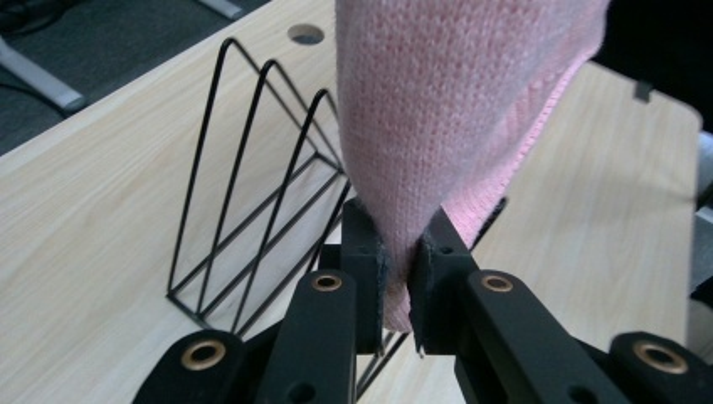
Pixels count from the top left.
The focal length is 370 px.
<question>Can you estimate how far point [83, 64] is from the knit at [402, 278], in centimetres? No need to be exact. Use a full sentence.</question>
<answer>distance from the knit at [402, 278] to point [83, 64] is roughly 163 centimeters</answer>
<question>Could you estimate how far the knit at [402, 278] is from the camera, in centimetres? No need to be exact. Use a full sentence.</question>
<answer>In camera coordinates, the knit at [402, 278] has a depth of 10 centimeters.</answer>
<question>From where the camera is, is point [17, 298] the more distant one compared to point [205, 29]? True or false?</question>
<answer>False.</answer>
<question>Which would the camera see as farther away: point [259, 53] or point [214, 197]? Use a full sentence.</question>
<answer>Of point [259, 53] and point [214, 197], the camera is farther from point [259, 53].</answer>
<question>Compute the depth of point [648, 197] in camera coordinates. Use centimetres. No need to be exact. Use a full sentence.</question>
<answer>The z-distance from the camera to point [648, 197] is 42 centimeters.</answer>
